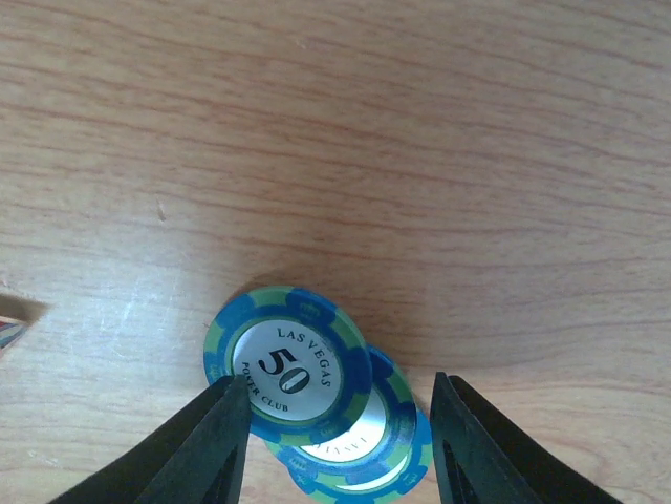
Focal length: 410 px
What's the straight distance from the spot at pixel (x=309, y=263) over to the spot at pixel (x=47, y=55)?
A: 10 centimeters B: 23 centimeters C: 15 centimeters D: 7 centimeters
D
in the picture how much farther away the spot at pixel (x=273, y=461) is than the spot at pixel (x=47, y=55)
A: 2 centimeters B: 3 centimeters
B
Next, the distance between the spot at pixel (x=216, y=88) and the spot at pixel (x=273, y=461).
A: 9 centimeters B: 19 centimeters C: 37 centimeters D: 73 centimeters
A
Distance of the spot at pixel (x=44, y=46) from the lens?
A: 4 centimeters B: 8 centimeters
B
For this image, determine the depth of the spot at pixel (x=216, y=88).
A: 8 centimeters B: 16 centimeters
A
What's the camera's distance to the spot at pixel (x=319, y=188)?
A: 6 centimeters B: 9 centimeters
B
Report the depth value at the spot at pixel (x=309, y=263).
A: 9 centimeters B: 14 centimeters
A
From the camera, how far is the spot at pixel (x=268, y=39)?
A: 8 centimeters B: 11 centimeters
A
